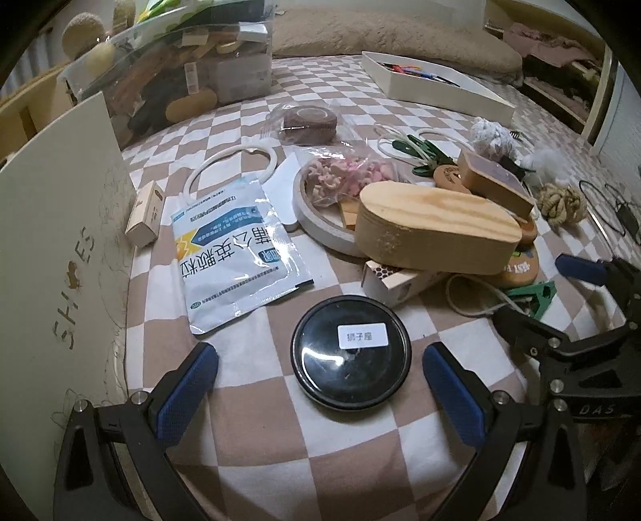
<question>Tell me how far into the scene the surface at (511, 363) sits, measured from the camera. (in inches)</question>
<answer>Maybe 3.8 in.</answer>
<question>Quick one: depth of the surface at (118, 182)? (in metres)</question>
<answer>That's 0.127 m.</answer>
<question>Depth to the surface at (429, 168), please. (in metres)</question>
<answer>I'd estimate 0.182 m.</answer>
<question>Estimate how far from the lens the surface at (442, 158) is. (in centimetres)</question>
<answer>About 17.5 cm from the camera.</answer>
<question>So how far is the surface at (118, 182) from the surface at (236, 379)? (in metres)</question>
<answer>About 0.161 m apart.</answer>
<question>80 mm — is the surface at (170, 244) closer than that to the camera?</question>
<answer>Nope.</answer>
